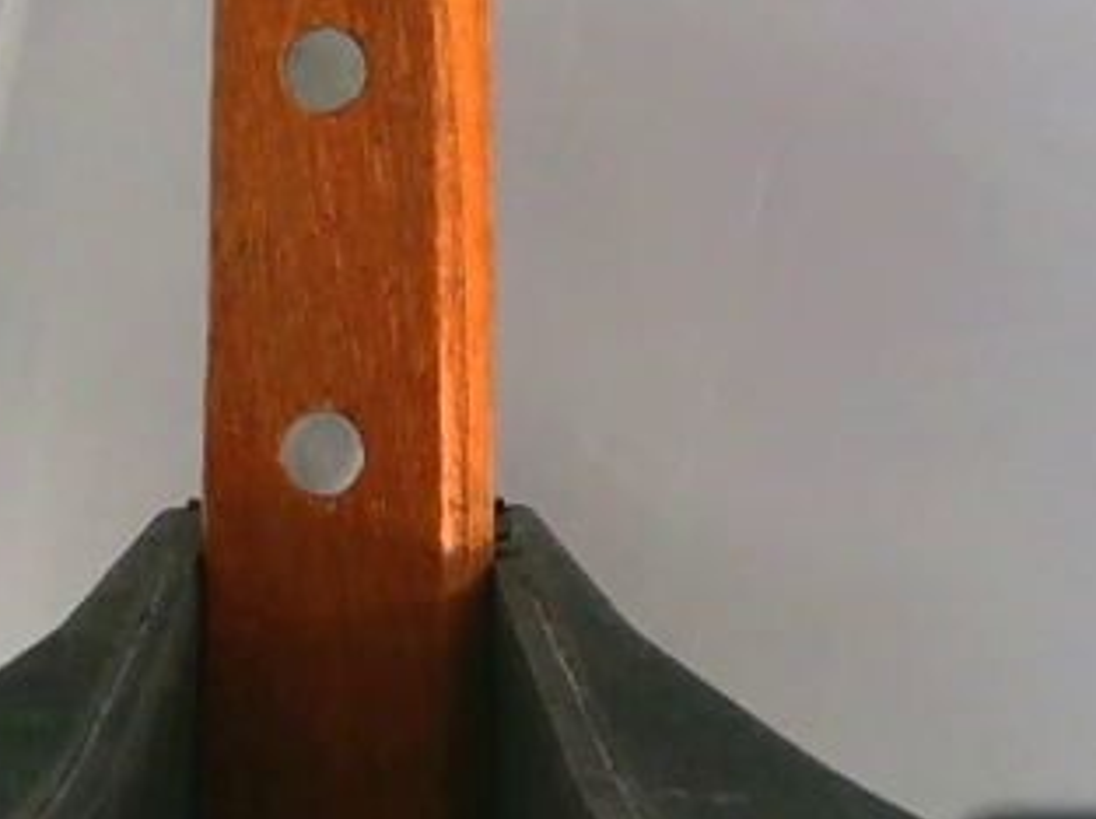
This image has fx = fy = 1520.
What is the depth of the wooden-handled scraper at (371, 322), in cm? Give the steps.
True span ~ 2.3 cm
Edges: (208, 322), (495, 322)
Span in pixels = 495 - 208 = 287 px
Distance from the camera = focal length * true span / span in pixels = 1520 * 2.3 / 287 = 12.2 cm
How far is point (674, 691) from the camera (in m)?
0.095
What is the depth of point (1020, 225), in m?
0.144
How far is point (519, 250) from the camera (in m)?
0.173
